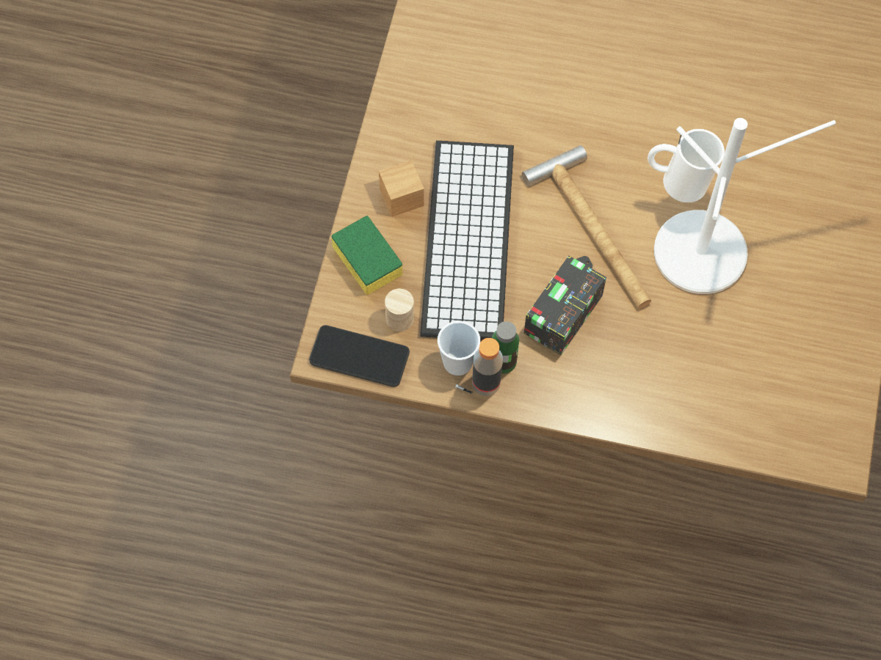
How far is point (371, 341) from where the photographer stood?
8.769 ft

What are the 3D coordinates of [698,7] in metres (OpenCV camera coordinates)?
(0.450, -0.563, 2.961)

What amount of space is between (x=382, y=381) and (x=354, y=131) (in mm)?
1303

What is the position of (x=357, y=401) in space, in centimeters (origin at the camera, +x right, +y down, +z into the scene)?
(-17.3, 15.0, 354.7)

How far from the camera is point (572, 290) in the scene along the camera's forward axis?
2648mm

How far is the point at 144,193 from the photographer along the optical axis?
375.7cm

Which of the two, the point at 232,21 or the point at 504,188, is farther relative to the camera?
the point at 232,21

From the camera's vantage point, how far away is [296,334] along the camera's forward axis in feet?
11.851

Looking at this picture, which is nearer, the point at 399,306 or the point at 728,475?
the point at 399,306

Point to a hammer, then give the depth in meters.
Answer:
(587,216), 2.753 meters

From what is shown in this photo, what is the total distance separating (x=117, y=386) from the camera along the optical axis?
355.7 cm

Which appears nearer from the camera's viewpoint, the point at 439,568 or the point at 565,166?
the point at 565,166

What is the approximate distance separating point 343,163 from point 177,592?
3.393ft

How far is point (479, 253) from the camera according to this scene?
2.735 meters

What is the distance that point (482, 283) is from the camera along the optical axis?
106.62 inches

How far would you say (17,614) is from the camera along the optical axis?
10.979 ft

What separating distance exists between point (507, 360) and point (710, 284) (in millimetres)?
362

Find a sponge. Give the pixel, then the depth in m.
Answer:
[367,254], 2.704 m

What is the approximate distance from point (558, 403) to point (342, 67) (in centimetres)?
151.0
